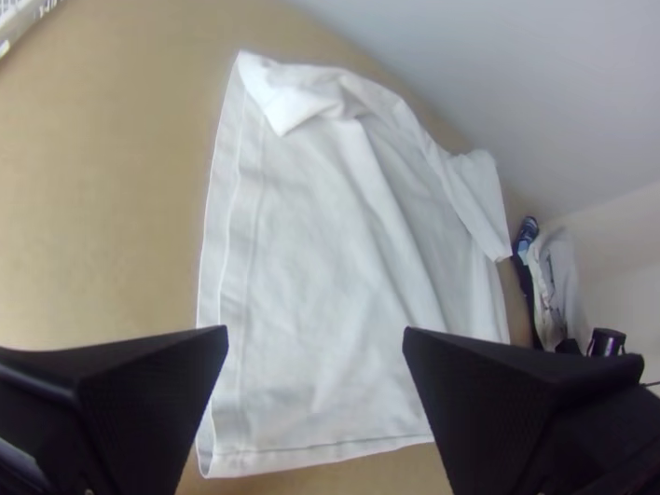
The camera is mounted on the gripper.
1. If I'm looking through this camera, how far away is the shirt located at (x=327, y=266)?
Around 30.7 cm
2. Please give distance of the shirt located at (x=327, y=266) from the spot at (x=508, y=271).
Around 47.0 cm
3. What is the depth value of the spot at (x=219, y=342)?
Around 10.2 cm
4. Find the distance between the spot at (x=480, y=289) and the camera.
Around 45.9 cm
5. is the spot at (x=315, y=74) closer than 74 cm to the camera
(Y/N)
Y
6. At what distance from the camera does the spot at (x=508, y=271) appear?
Around 59.2 cm
